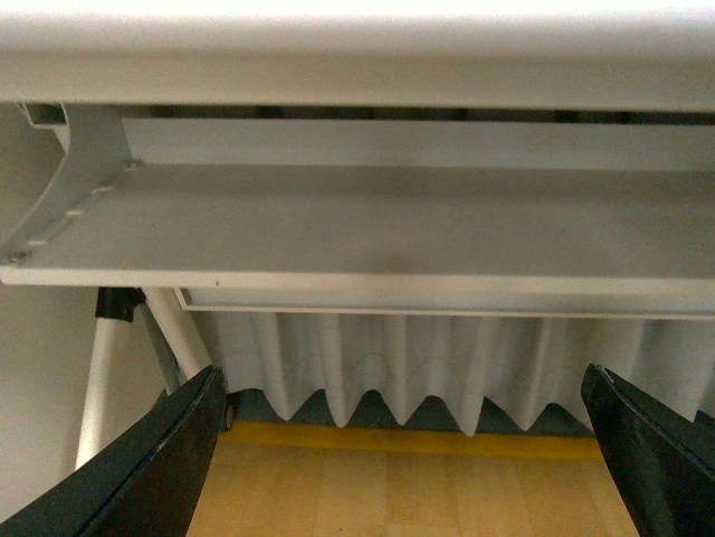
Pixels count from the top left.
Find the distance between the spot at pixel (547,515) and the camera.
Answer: 743 mm
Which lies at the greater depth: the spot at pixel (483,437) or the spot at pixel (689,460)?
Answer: the spot at pixel (483,437)
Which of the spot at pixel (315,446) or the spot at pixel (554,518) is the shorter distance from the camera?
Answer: the spot at pixel (554,518)
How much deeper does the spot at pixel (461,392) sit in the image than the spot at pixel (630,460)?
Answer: 736 mm
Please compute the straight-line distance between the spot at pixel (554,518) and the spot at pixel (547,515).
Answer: 11 mm
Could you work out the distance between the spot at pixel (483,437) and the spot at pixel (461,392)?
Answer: 129 mm
